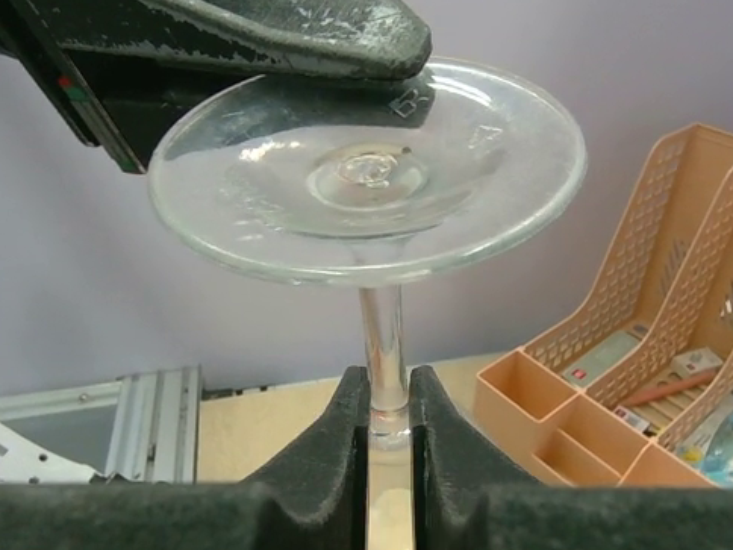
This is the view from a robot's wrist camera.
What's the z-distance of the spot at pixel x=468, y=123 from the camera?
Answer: 0.100 m.
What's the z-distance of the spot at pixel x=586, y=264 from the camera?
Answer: 0.744 m.
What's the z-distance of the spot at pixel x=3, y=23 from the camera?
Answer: 0.134 m.
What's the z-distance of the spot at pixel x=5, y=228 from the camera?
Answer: 0.605 m.
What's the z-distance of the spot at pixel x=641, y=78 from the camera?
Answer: 0.622 m.
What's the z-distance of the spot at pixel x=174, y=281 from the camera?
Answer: 0.664 m.
